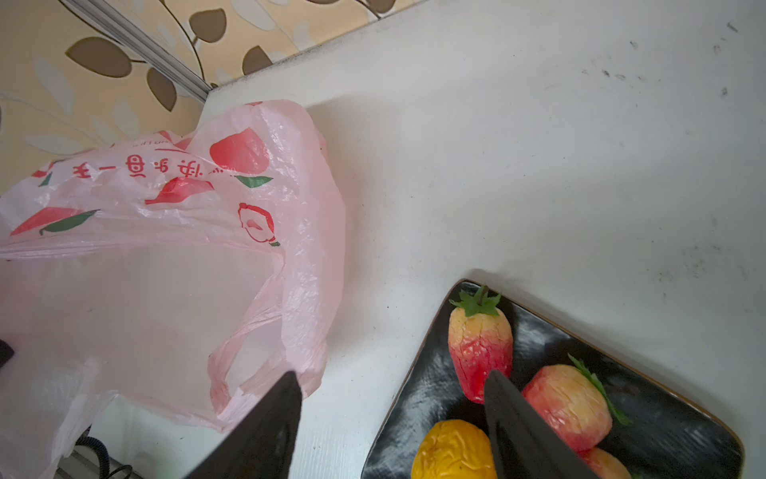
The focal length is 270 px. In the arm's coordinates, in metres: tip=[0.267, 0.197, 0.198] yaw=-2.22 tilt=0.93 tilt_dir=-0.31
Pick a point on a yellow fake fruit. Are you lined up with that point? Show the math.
Yellow fake fruit: at (456, 450)
Spot straight below the gripper: (460, 366)
Gap right in the picture ≈ -0.007 m
Gap up in the picture ≈ -0.049 m
Picture right, in the arm's axes = (cos(yaw), sin(yaw)) = (cos(-2.22), sin(-2.22)) = (-0.605, -0.797)
Picture up, in the arm's axes = (-sin(yaw), cos(yaw)) = (0.797, -0.605)
Move = gap right × picture right + gap up × picture up = -0.007 × (-0.605, -0.797) + (-0.049) × (0.797, -0.605) = (-0.035, 0.035) m
Target = tip + move = (0.267, 0.197) + (-0.035, 0.035) = (0.232, 0.232) m
Length of the move = √((-0.035)² + 0.035²) = 0.049 m
Lined up (within 0.02 m)? 0.049 ≥ 0.02, so no
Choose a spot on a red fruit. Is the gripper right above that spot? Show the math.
Red fruit: at (480, 341)
Spot straight below the gripper: (460, 366)
Gap right in the picture ≈ 0.017 m
Gap up in the picture ≈ 0.017 m
Picture right, in the arm's axes = (cos(yaw), sin(yaw)) = (cos(-2.22), sin(-2.22)) = (-0.605, -0.797)
Picture up, in the arm's axes = (-sin(yaw), cos(yaw)) = (0.797, -0.605)
Move = gap right × picture right + gap up × picture up = 0.017 × (-0.605, -0.797) + 0.017 × (0.797, -0.605) = (0.003, -0.024) m
Target = tip + move = (0.267, 0.197) + (0.003, -0.024) = (0.270, 0.173) m
Length of the move = √(0.003² + (-0.024)²) = 0.024 m
Lined up (within 0.02 m)? 0.024 ≥ 0.02, so no
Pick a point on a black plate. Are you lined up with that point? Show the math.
Black plate: at (676, 443)
Spot straight below the gripper: (460, 366)
Gap right in the picture ≈ 0.130 m
Gap up in the picture ≈ -0.043 m
Picture right, in the arm's axes = (cos(yaw), sin(yaw)) = (cos(-2.22), sin(-2.22)) = (-0.605, -0.797)
Picture up, in the arm's axes = (-sin(yaw), cos(yaw)) = (0.797, -0.605)
Move = gap right × picture right + gap up × picture up = 0.130 × (-0.605, -0.797) + (-0.043) × (0.797, -0.605) = (-0.113, -0.078) m
Target = tip + move = (0.267, 0.197) + (-0.113, -0.078) = (0.154, 0.119) m
Length of the move = √((-0.113)² + (-0.078)²) = 0.137 m
Lined up (within 0.02 m)? 0.137 ≥ 0.02, so no
